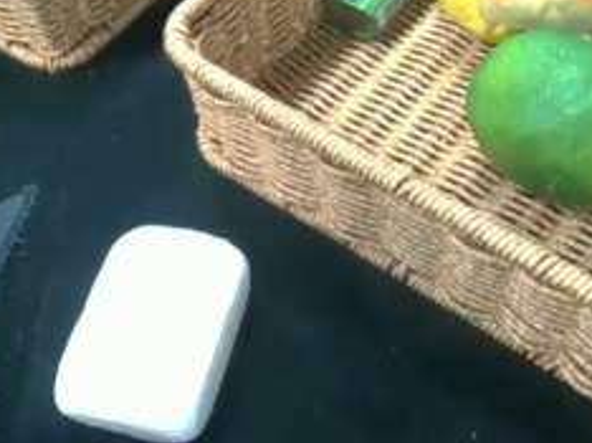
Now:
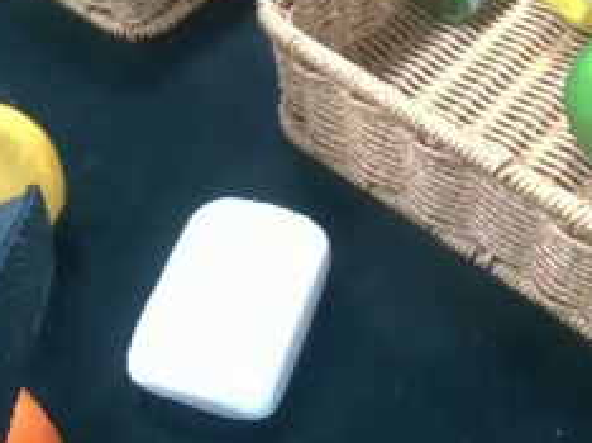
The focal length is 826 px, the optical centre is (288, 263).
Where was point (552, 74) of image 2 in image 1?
[459, 85]
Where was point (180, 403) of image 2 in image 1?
[108, 431]
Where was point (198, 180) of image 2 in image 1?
[119, 209]
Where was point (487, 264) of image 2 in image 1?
[402, 275]
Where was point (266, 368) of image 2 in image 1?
[189, 390]
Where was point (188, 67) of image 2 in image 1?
[108, 96]
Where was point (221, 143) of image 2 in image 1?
[142, 170]
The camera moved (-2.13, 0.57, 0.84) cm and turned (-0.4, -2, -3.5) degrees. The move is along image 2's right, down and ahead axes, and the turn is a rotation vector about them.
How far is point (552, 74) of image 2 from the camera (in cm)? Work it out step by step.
Same point in image 1: (459, 85)
Lens distortion: small
Corrected for the turn = (459, 85) rotated by (0.4, 2, 3.5) degrees = (500, 89)
Shift in x = 500 - 552 = -52 px
Pixels from centre = 500 - 288 = 212 px
Depth = (focal length · move right - pixels from centre · move ahead) / shift = (826 · (-2.13) - 212 · 0.84) / (-52) = (-1759.38 - 178.08) / (-52) = -1937.46 / (-52) = 37.3 cm
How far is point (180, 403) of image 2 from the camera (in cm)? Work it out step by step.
Same point in image 1: (108, 431)
Lens distortion: small
Corrected for the turn = (108, 431) rotated by (0.4, 2, 3.5) degrees = (129, 414)
Shift in x = 129 - 180 = -51 px
Pixels from centre = 129 - 288 = -159 px
Depth = (focal length · move right - pixels from centre · move ahead) / shift = (826 · (-2.13) - (-159) · 0.84) / (-51) = (-1759.38 - (-133.56)) / (-51) = -1625.82 / (-51) = 31.9 cm
